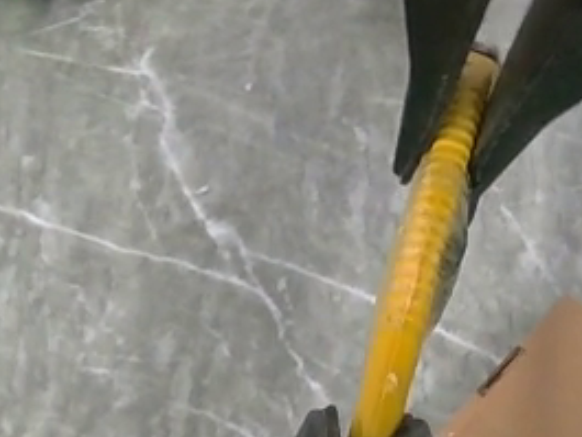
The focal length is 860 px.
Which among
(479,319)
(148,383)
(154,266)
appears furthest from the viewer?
(154,266)

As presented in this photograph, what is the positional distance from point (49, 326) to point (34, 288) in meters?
0.028

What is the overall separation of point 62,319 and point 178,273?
0.243 feet

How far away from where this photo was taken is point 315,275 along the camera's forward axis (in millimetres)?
501

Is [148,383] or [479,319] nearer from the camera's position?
[479,319]

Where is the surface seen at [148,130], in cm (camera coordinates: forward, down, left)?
(57.7, -5.4, 8.9)

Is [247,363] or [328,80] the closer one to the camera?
[247,363]

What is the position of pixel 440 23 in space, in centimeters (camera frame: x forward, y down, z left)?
(14.9, -3.3, -2.6)

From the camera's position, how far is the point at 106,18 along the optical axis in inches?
24.77

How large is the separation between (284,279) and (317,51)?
16.0cm

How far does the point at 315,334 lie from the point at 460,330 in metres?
0.081

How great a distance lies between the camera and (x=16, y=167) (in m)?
0.588

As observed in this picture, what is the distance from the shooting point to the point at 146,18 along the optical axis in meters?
0.621

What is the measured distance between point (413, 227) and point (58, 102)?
48.5 centimetres

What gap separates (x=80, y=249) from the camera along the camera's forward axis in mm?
548

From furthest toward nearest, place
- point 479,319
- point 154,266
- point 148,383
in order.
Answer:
point 154,266
point 148,383
point 479,319

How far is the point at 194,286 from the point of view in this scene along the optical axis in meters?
0.516

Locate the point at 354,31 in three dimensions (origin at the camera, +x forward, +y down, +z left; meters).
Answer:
(0.575, -0.119, -0.043)

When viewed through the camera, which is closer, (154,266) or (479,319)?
(479,319)

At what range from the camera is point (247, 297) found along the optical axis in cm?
50.4

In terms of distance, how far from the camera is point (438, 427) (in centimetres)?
44.1

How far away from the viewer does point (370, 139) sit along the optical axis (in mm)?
534

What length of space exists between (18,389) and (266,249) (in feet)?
0.541
